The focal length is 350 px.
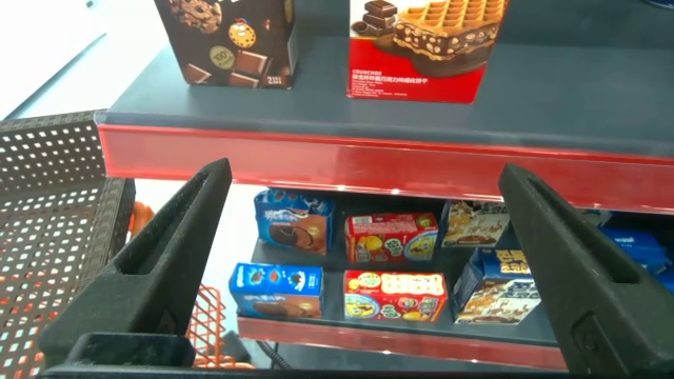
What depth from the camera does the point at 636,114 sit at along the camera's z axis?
25.3 cm

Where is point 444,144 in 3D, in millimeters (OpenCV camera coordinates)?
(75, -34, 239)

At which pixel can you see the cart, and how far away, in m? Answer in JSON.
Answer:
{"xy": [53, 200], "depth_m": 0.424}

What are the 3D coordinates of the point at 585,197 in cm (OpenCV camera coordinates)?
(18.2, 0.3, 25.1)

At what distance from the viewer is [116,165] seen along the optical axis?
0.261m

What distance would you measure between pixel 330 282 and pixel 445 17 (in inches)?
17.72

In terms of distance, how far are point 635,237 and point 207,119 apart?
59.1 centimetres

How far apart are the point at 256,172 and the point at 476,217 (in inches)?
16.80

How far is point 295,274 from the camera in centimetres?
51.4

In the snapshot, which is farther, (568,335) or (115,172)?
(115,172)

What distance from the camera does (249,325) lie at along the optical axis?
54.4 centimetres

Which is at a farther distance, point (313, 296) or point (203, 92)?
point (313, 296)

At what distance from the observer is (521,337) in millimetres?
526

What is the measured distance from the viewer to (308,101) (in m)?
0.257

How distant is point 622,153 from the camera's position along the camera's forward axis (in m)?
0.234

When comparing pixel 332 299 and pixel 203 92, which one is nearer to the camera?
pixel 203 92

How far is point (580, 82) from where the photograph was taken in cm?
27.9

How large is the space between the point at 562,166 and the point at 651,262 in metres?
0.391
